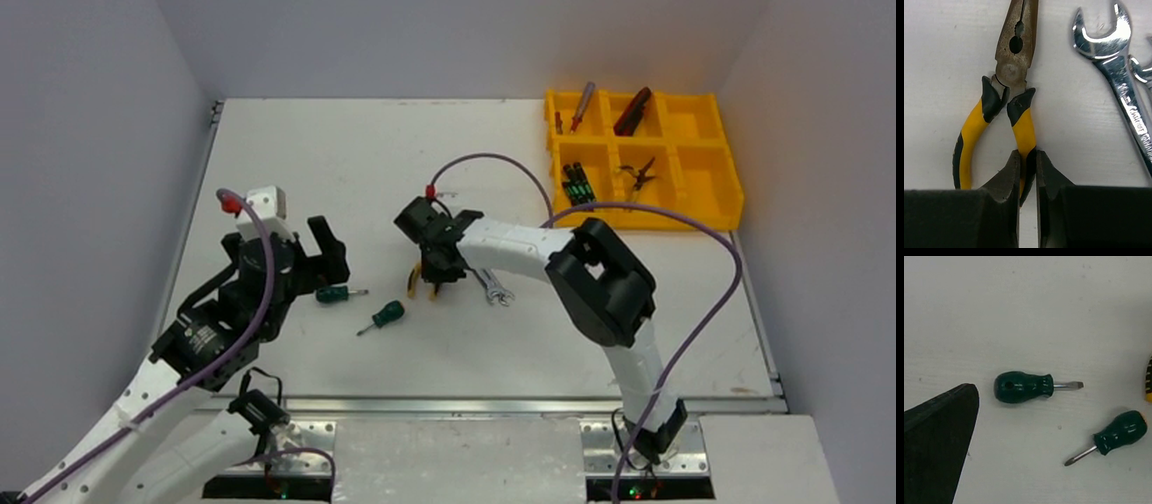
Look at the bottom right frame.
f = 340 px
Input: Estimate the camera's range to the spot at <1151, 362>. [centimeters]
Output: Depth: 38.6 centimeters.
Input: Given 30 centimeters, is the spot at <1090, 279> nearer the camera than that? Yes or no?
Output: No
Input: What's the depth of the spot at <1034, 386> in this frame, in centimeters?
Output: About 35.4 centimeters from the camera.
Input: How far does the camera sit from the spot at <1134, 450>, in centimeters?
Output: It's roughly 37.3 centimeters from the lens.
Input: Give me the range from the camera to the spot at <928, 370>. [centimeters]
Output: Around 37.7 centimeters.
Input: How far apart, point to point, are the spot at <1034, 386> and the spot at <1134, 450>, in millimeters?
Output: About 135 millimeters.
